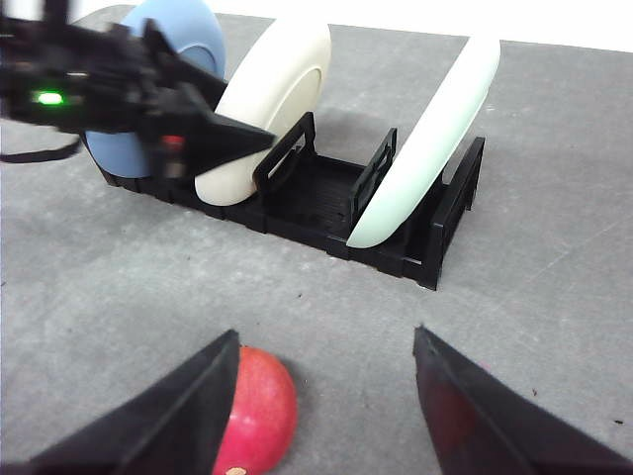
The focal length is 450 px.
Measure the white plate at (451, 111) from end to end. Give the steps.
Physical span ≈ 16.1 cm
Endpoints: (367, 247), (495, 40)
Span in pixels = √((495 − 367)² + (247 − 40)²) = 243 px
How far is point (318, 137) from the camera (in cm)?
54.6
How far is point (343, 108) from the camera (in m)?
0.582
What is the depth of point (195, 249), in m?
0.443
